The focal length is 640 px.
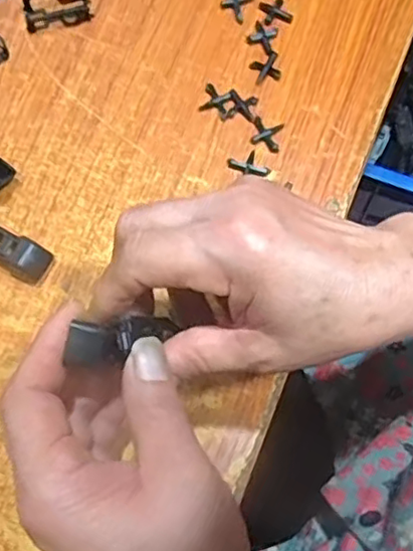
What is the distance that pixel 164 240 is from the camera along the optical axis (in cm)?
24.4

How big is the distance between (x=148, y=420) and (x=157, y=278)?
55 millimetres

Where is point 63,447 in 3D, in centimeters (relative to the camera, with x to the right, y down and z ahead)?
(-5.1, 6.2, 22.4)

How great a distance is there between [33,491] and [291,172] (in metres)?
0.234

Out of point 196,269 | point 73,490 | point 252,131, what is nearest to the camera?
point 73,490

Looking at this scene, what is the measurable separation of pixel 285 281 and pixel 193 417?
0.402 feet

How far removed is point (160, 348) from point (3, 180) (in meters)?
0.174

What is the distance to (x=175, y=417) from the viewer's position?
241mm

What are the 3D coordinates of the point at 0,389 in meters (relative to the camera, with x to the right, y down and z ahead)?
(-0.111, 0.062, 0.341)

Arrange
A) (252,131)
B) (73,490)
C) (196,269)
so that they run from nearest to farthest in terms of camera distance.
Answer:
(73,490) < (196,269) < (252,131)

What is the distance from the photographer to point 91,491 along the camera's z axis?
8.55 inches

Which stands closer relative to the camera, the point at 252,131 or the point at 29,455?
the point at 29,455

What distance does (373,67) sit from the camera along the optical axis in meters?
0.393

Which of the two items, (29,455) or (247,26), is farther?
(247,26)

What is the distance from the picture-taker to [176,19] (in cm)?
41.0

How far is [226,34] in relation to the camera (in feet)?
1.330

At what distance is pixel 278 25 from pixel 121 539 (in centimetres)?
31.6

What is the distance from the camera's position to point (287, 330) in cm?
24.6

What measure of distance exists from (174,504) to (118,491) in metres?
0.020

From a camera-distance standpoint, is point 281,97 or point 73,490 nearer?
point 73,490

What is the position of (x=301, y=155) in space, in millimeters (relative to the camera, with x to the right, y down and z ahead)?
(55, -68, 376)

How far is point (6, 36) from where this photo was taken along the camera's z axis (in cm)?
41.2

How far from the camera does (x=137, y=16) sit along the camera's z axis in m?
0.413
